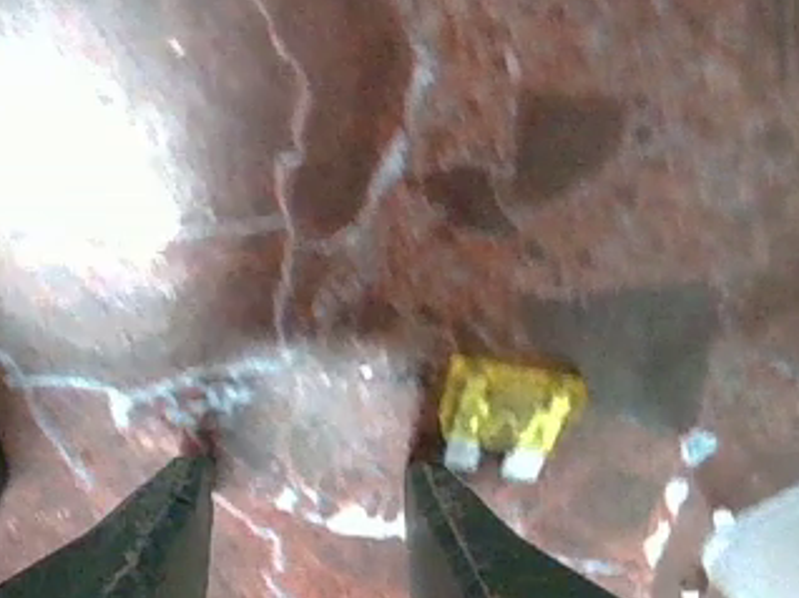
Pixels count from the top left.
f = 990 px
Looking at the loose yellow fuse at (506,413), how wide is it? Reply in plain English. 1.9 cm
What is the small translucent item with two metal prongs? A yellow blade fuse
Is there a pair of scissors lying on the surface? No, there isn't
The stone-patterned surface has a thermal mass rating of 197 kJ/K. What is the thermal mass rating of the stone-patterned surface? The surface's thermal mass rating is 197 kJ/K.
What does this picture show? A gripper's two dark fingers reach over a reddish-brown, marble-like surface with pale veins, where a small yellow blade fuse lies near a bright glare and a whitish object at the edge.
